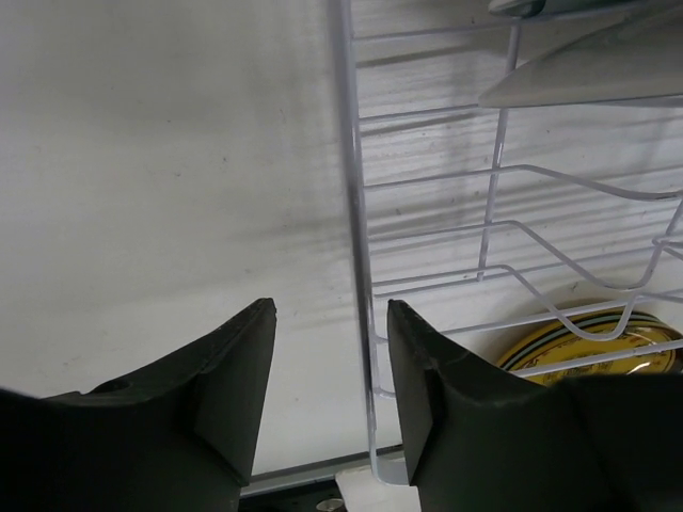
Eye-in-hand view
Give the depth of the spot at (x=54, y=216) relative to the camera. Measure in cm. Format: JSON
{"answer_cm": 19.3}
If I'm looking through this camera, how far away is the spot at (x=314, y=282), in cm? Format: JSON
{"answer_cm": 24.8}
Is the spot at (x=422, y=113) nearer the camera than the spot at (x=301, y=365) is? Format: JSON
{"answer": true}
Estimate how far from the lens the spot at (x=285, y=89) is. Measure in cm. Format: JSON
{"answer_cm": 17.3}
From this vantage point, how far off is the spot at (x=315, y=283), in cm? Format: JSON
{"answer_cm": 24.8}
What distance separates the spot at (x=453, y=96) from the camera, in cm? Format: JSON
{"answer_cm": 18.6}
